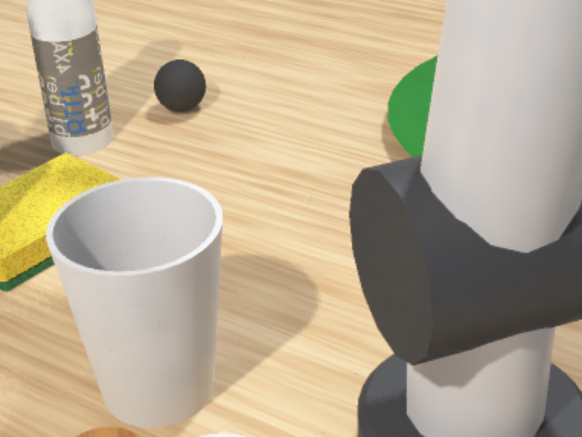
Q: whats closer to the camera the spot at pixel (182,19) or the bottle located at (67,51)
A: The bottle located at (67,51) is nearer the lens.
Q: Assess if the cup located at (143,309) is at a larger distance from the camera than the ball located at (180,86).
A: no
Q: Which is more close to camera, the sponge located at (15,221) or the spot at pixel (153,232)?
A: Going with the spot at pixel (153,232).
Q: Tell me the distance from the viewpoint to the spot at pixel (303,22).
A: It's roughly 0.932 m from the lens.
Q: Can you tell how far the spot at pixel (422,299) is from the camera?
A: Maybe 0.383 m.
